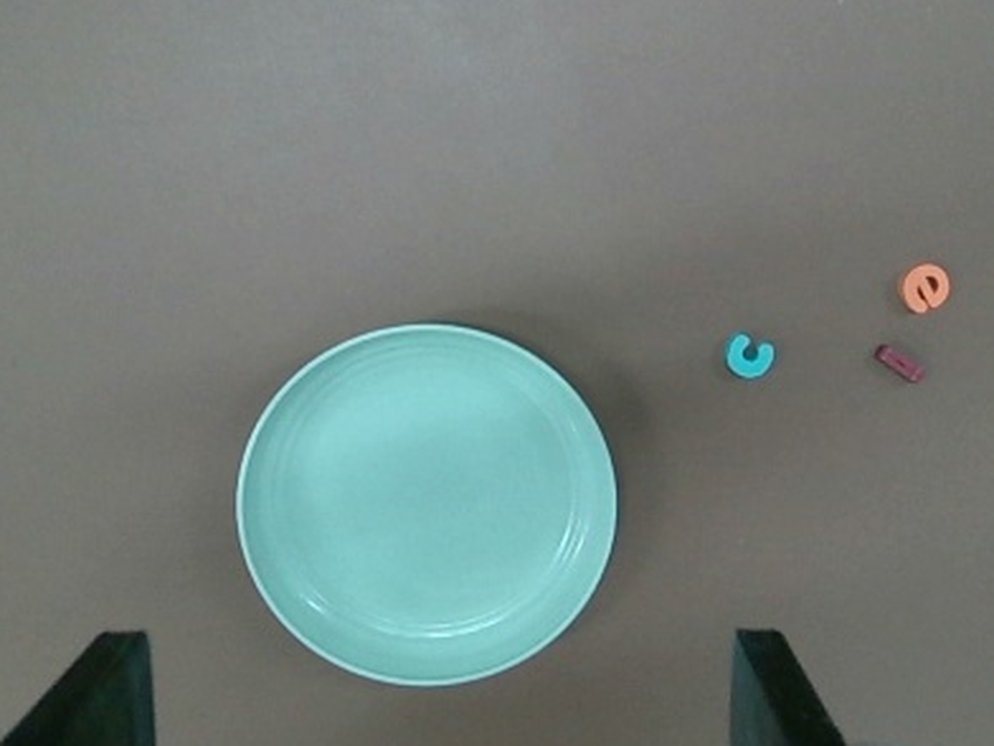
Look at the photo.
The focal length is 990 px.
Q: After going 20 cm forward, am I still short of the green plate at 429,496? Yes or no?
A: Yes.
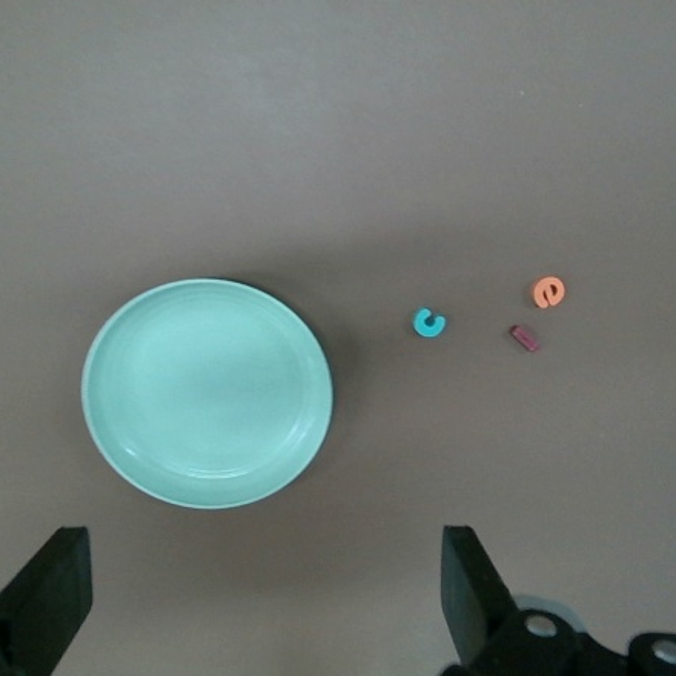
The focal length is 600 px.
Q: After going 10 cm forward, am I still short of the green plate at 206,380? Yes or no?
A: Yes.
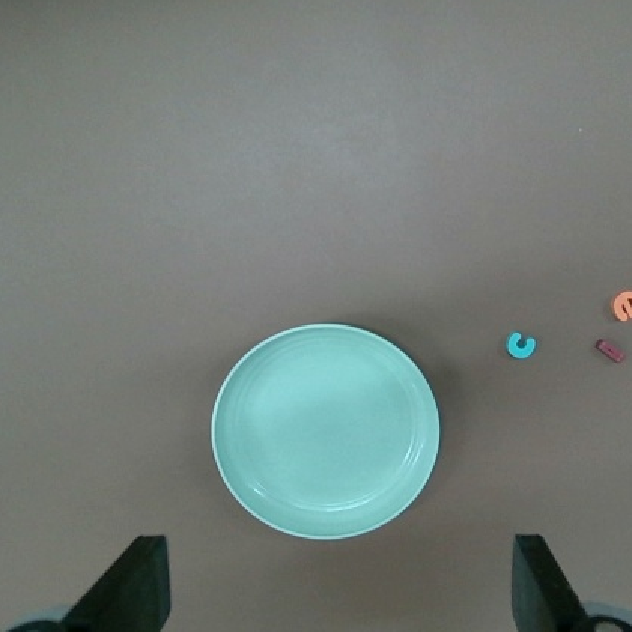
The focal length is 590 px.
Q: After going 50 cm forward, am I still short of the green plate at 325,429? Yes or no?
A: No.
